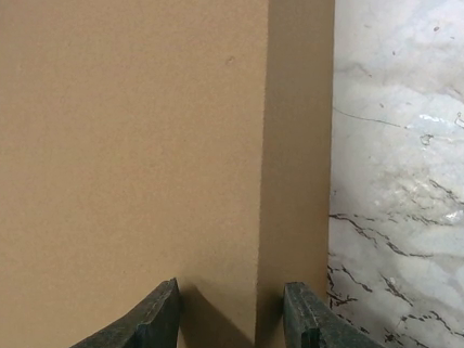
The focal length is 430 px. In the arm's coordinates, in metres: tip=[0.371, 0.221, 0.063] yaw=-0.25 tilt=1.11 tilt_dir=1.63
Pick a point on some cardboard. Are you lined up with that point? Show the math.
Cardboard: pixel (155, 142)
Spot straight below the gripper: (232, 288)
Offset right in the picture: about -0.028 m
Offset up in the picture: about 0.055 m
Picture right, in the arm's axes = (cos(yaw), sin(yaw)) = (cos(-0.25), sin(-0.25)) = (0.969, -0.247)
Picture up, in the arm's axes = (-sin(yaw), cos(yaw)) = (0.247, 0.969)
Move = offset right * picture right + offset up * picture up = -0.028 * (0.969, -0.247) + 0.055 * (0.247, 0.969) = (-0.014, 0.060) m
Target = tip + move = (0.371, 0.221) + (-0.014, 0.060) = (0.357, 0.281) m
Length of the move = sqrt((-0.014)^2 + 0.060^2) = 0.062 m
Lined up (within 0.02 m)? 0.062 >= 0.02, so no
